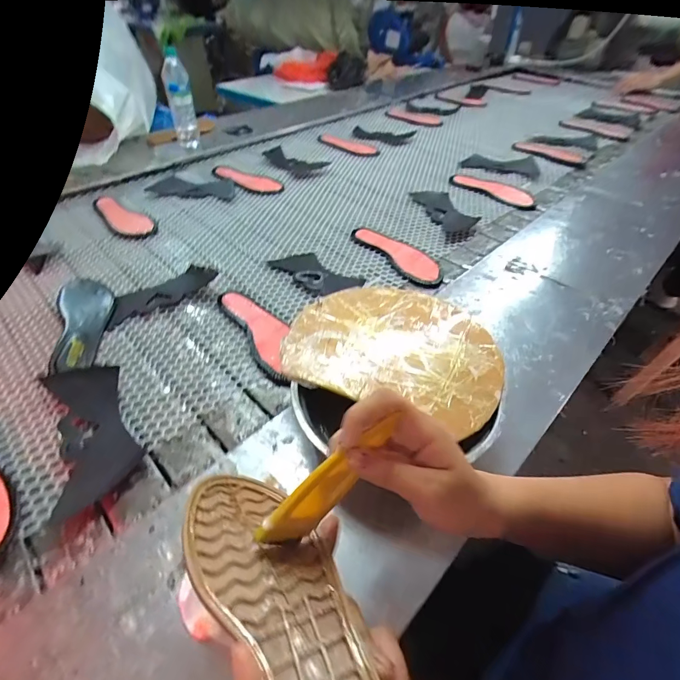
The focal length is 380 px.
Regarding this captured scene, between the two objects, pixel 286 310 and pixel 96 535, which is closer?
pixel 96 535

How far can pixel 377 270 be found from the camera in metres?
0.708

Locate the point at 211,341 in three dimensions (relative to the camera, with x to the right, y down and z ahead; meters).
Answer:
(-0.197, 0.003, 0.581)

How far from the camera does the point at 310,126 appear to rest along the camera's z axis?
4.244 feet

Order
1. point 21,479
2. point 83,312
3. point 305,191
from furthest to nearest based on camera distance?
point 305,191 → point 83,312 → point 21,479

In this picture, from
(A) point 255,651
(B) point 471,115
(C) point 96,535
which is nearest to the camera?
(A) point 255,651

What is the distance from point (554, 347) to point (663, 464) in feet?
3.550

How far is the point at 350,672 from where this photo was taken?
0.658 feet

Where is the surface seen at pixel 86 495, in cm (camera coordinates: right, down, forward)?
(-27.3, 16.8, 41.1)

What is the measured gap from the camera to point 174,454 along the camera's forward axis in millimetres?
449

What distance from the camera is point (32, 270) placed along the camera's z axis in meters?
0.708

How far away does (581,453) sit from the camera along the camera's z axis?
4.164ft

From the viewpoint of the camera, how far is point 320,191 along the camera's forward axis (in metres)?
0.958

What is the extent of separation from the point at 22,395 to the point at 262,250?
450 millimetres

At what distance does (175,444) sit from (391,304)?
0.316m

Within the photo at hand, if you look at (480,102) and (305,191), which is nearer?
(305,191)

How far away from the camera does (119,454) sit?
1.461 feet

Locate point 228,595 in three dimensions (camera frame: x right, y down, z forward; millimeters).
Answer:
(-68, 155, 231)

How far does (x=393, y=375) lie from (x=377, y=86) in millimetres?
1808

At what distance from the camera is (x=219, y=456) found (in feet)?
1.463

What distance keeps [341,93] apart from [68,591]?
1.915 m

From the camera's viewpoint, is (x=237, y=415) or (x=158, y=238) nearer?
(x=237, y=415)

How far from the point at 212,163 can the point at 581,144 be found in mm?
1104
